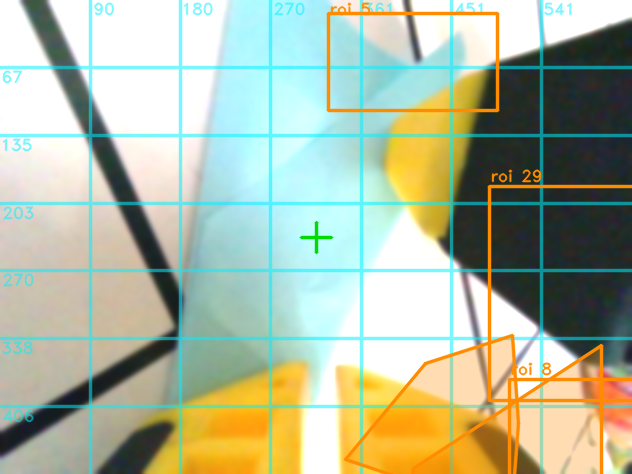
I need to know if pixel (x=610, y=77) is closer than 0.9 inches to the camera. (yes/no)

No

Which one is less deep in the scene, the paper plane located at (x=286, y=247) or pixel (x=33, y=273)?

Pixel (x=33, y=273)

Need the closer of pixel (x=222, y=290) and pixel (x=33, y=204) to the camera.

Pixel (x=33, y=204)

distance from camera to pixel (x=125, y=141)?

2.9 inches

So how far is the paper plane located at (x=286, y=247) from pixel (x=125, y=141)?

1.7 inches

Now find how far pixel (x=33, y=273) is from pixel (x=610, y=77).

3.8 inches

